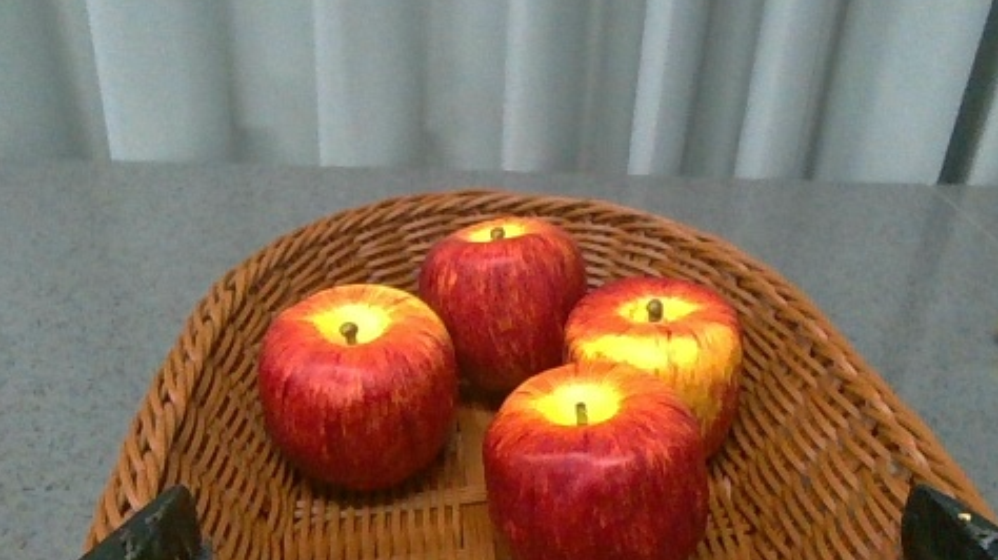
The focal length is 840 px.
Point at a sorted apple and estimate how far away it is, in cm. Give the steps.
Position in the image: (594, 474)
Edges: (487, 494), (704, 467)
Apparent size = sqrt((704 - 487)^2 + (494 - 467)^2) = 219 px
True size: about 6.6 cm
Depth = focal length * true size / apparent size = 840 * 6.6 / 219 = 25.3 cm
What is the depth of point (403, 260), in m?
0.405
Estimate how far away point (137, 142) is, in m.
0.648
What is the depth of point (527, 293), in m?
0.323
